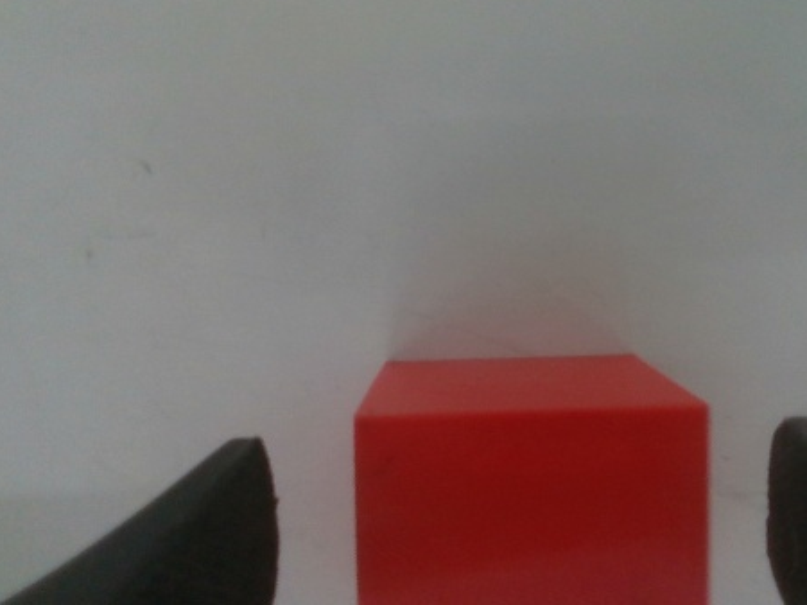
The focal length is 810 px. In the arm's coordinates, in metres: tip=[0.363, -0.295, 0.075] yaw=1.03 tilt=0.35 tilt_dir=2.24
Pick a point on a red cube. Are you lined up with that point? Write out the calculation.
Red cube: at (531, 458)
Spot straight below the gripper: (528, 485)
Gap right in the picture ≈ 0.001 m
Gap up in the picture ≈ 0.004 m
Picture right, in the arm's axes = (cos(yaw), sin(yaw)) = (cos(1.03), sin(1.03)) = (0.515, 0.857)
Picture up, in the arm's axes = (-sin(yaw), cos(yaw)) = (-0.857, 0.515)
Move = gap right * picture right + gap up * picture up = 0.001 * (0.515, 0.857) + 0.004 * (-0.857, 0.515) = (-0.003, 0.003) m
New position = tip + move = (0.363, -0.295) + (-0.003, 0.003) = (0.360, -0.292) m
Distance to move = sqrt((-0.003)^2 + 0.003^2) = 0.004 m
Lined up (within 0.02 m)? 0.004 < 0.02, so yes
